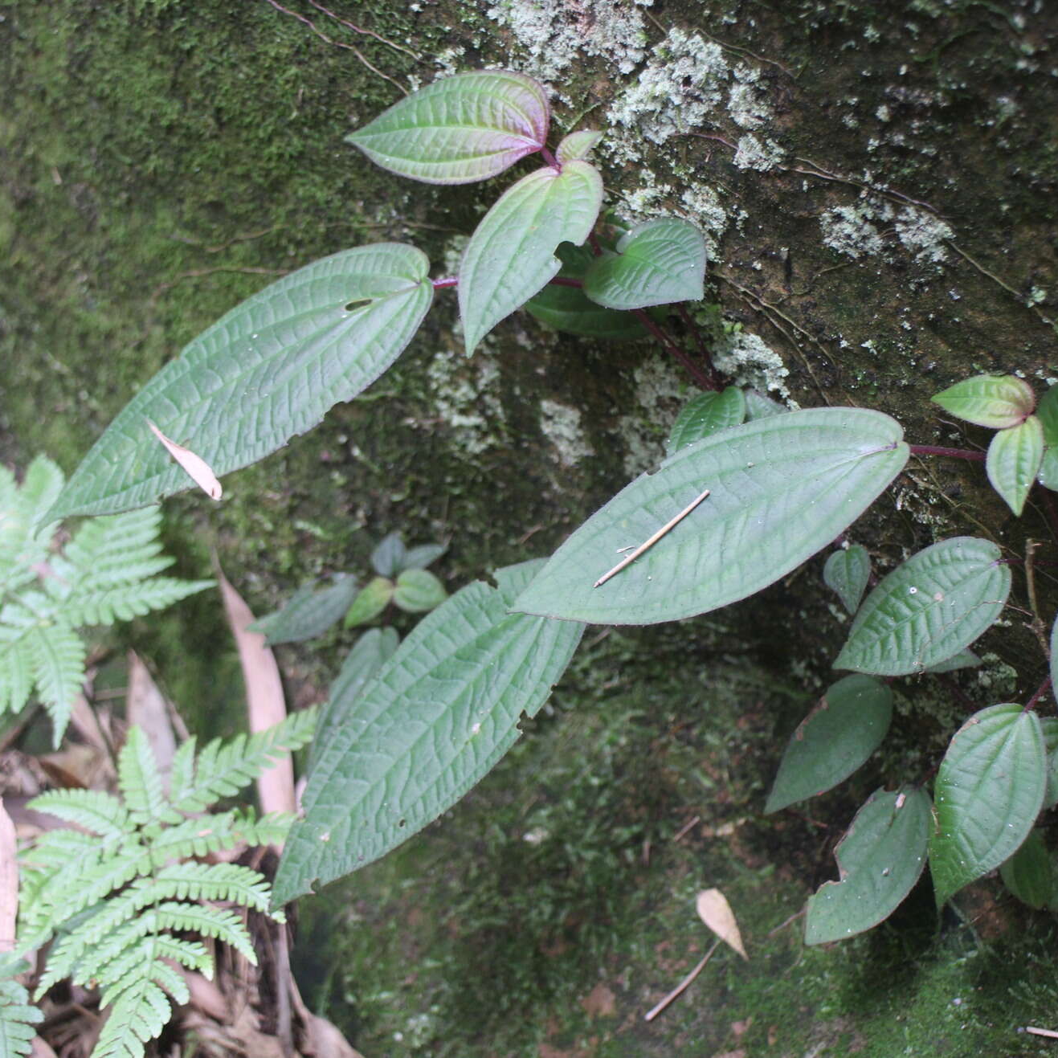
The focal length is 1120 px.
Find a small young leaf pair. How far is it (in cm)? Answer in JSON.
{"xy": [1057, 432], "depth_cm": 32.7}
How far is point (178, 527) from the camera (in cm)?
54.3
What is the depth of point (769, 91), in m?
0.348
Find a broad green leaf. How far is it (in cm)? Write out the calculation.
Location: (725, 525)
Edges: (528, 611), (899, 430)
Size in the image = √((899 − 528)² + (611 − 430)²) = 413 px
Real size ≈ 12.2 cm
Depth = focal length × real size / size in the image = 1120 × 12.2 / 413 = 33.1 cm
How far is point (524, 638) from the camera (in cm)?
39.5
